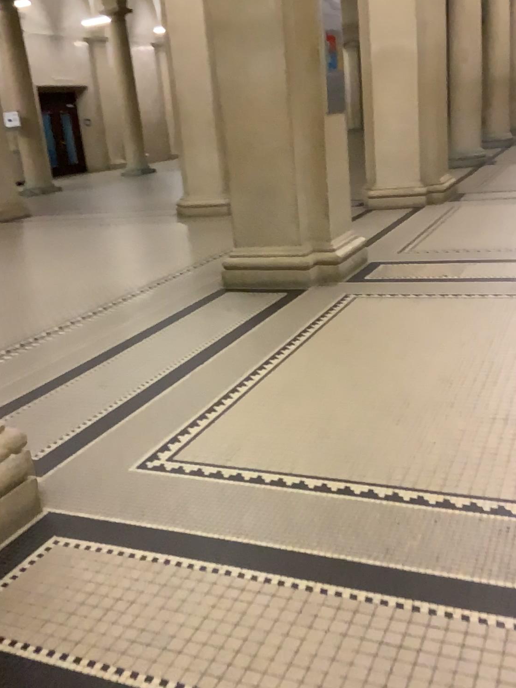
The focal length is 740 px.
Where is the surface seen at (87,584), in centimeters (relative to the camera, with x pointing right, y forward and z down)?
(-48, 205, 67)

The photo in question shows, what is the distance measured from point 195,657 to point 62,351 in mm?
2848

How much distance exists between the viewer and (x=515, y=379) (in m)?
3.21

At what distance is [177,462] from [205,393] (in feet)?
2.37

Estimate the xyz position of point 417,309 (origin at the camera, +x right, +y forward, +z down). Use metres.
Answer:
(0.96, 4.43, -0.21)

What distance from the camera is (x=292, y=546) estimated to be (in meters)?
2.15

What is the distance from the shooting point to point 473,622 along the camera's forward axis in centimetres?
175

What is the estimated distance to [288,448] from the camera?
280 cm

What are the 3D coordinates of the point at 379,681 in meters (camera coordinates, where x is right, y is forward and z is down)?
(0.26, 1.60, 0.73)

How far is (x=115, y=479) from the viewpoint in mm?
2675

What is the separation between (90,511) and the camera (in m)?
2.46

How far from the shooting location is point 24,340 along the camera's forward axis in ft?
14.9

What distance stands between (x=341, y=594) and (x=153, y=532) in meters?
0.68

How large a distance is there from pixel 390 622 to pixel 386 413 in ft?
4.29

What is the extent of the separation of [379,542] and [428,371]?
4.68 feet

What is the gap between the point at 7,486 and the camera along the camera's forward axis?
2349 mm

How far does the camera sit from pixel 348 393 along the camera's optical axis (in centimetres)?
327
